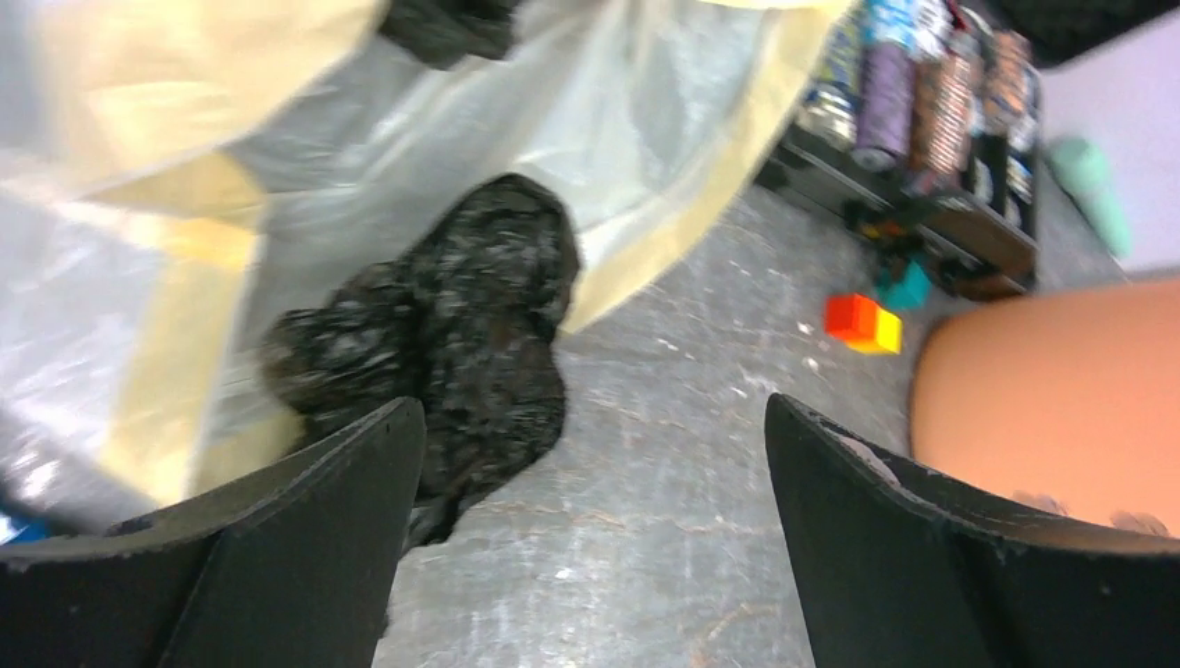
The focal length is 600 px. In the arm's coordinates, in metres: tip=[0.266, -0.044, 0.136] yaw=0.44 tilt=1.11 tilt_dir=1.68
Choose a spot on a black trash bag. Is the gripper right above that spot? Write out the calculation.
Black trash bag: at (444, 28)
Going straight down, the gripper lands at: (454, 411)
Gap right in the picture ≈ -0.019 m
Gap up in the picture ≈ 0.133 m
Picture right, in the arm's axes = (cos(yaw), sin(yaw)) = (cos(0.44), sin(0.44)) = (0.905, 0.426)
Picture up, in the arm's axes = (-sin(yaw), cos(yaw)) = (-0.426, 0.905)
Move = gap right * picture right + gap up * picture up = -0.019 * (0.905, 0.426) + 0.133 * (-0.426, 0.905) = (-0.074, 0.112) m
New position = tip + move = (0.266, -0.044) + (-0.074, 0.112) = (0.192, 0.068) m
Length of the move = sqrt((-0.074)^2 + 0.112^2) = 0.134 m
Lined up (within 0.02 m)? 0.134 >= 0.02, so no
